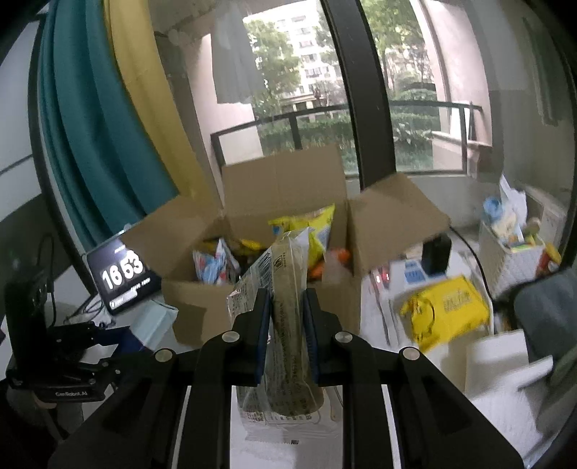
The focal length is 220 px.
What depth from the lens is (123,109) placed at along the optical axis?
30.5 centimetres

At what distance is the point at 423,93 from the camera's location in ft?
4.33

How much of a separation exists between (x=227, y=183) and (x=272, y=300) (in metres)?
0.41

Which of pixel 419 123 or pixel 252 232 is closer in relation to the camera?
pixel 252 232

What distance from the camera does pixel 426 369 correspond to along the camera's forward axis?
5.4 centimetres

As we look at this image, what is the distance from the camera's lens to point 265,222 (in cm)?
47.1

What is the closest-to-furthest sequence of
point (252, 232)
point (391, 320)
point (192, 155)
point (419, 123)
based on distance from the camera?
point (391, 320)
point (192, 155)
point (252, 232)
point (419, 123)

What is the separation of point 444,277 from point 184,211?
0.51 m

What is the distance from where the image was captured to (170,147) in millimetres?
390

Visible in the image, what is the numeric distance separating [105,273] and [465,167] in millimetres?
2355

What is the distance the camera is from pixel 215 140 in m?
1.80

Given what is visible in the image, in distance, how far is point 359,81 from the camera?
32.9 centimetres

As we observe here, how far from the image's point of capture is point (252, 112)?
159.8 cm

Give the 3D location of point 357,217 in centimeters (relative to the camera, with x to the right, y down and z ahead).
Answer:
(10.8, -2.9, 32.7)

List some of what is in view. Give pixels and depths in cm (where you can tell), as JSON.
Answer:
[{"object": "cardboard box", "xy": [194, 306], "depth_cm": 27.4}, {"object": "yellow bag", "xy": [447, 310], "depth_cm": 21.0}, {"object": "blue pack", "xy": [154, 317]}, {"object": "white basket", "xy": [516, 259]}, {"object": "white appliance", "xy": [505, 357]}]

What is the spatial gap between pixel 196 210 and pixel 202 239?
0.272 feet

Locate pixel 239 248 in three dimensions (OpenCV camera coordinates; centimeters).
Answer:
(-8.9, 2.1, 41.0)

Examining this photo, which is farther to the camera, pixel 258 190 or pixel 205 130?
pixel 205 130
